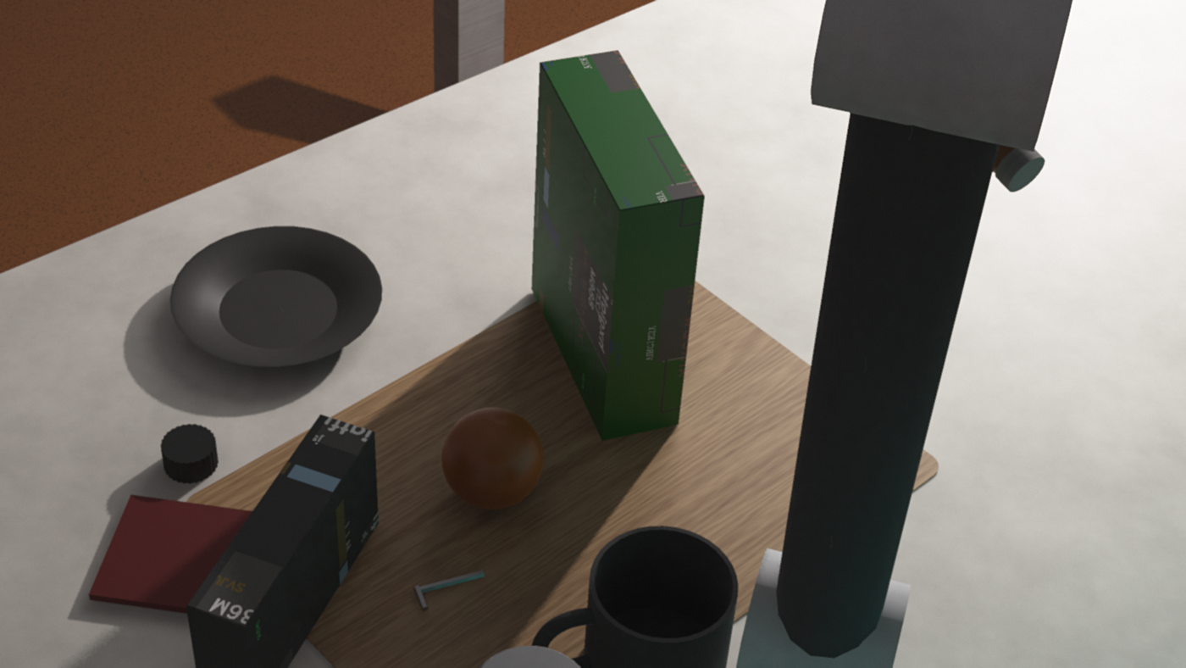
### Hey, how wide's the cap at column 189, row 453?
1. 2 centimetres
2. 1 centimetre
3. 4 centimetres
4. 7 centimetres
3

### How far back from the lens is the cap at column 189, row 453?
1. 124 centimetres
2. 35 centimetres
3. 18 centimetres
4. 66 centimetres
1

